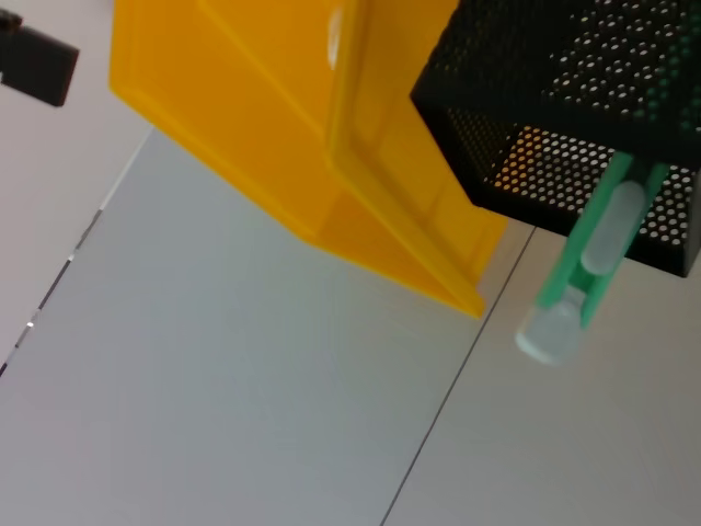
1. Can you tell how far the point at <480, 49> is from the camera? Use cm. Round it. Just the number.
17
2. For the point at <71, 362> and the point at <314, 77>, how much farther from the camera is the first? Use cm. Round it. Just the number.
21
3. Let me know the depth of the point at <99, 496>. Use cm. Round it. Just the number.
53
